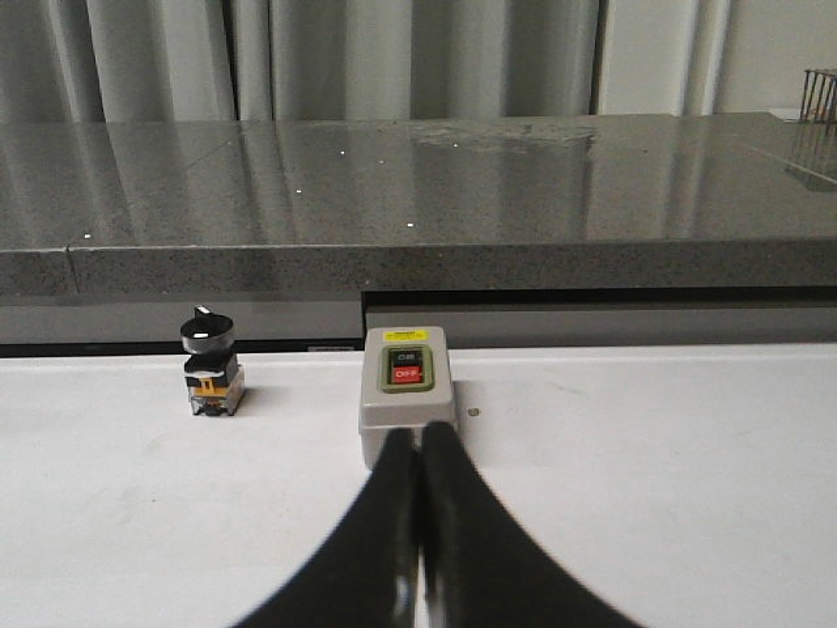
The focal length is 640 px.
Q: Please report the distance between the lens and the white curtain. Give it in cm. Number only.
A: 104
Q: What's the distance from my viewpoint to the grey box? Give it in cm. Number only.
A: 38
